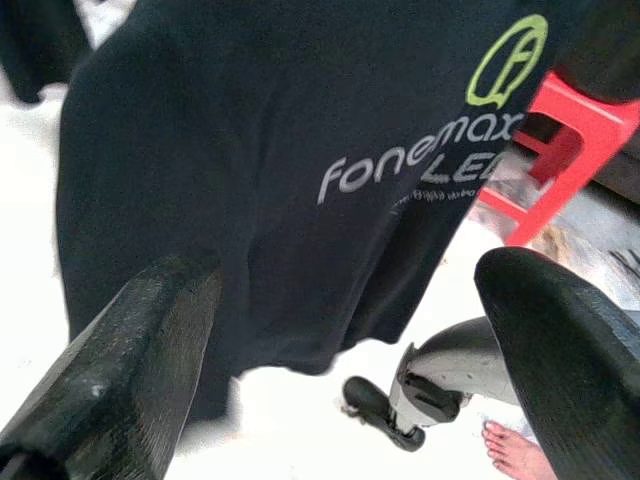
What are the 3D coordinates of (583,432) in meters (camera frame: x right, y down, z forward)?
(0.042, 0.031, 0.064)

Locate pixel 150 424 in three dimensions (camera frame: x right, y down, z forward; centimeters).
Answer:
(-2.7, 2.8, 6.2)

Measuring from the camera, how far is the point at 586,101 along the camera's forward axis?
83.6 cm

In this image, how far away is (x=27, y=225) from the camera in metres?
0.872

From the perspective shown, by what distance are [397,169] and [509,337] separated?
206mm

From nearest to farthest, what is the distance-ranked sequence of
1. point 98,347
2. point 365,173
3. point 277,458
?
point 98,347 < point 365,173 < point 277,458

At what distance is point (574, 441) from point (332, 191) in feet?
0.654

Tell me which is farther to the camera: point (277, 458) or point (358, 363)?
point (358, 363)

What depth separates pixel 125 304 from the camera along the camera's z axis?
67 millimetres

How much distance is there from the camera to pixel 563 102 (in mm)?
847

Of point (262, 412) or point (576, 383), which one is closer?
point (576, 383)

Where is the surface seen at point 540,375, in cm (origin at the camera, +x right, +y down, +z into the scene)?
(4.1, 2.5, 7.5)

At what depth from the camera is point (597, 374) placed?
0.061m

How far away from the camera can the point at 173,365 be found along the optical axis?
69 mm

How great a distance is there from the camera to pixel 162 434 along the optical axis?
0.217ft

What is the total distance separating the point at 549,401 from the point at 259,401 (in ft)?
2.586

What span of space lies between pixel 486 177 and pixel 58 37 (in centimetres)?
85.9

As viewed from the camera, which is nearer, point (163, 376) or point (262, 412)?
point (163, 376)

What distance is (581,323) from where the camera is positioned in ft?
0.219

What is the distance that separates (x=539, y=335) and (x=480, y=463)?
900 mm

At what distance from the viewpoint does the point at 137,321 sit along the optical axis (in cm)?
6.3

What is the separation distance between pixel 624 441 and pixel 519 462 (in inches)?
36.41

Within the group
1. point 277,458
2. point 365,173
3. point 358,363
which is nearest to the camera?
point 365,173
